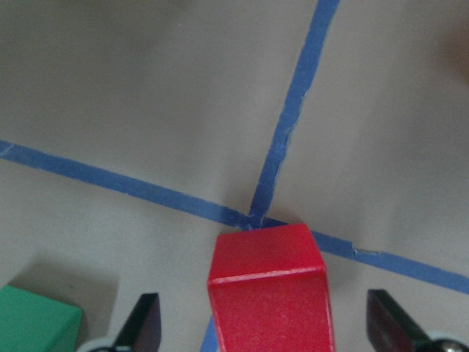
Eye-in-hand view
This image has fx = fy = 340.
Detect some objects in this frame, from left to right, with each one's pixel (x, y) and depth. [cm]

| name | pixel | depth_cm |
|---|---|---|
| green cube | [29, 322] | 17.9 |
| red cube | [268, 288] | 13.9 |

